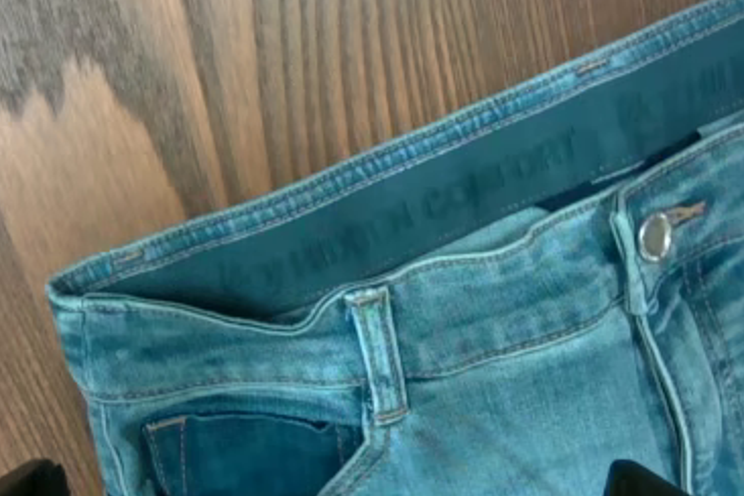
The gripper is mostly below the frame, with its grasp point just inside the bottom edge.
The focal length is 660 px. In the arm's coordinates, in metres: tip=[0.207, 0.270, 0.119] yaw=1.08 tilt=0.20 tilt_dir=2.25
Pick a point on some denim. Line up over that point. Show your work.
Denim: at (370, 409)
Where the gripper would land: (306, 264)
Error right in the picture ≈ 0.021 m
Error up in the picture ≈ -0.050 m
Picture right, in the arm's axes = (cos(yaw), sin(yaw)) = (cos(1.08), sin(1.08)) = (0.471, 0.882)
Picture up, in the arm's axes = (-sin(yaw), cos(yaw)) = (-0.882, 0.471)
Move = error right × picture right + error up × picture up = 0.021 × (0.471, 0.882) + (-0.050) × (-0.882, 0.471) = (0.054, -0.005) m
New position = tip + move = (0.207, 0.270) + (0.054, -0.005) = (0.261, 0.265) m
Distance to move = √(0.054² + (-0.005)²) = 0.054 m
Lined up to begin with (within 0.02 m)? 0.054 ≥ 0.02, so no
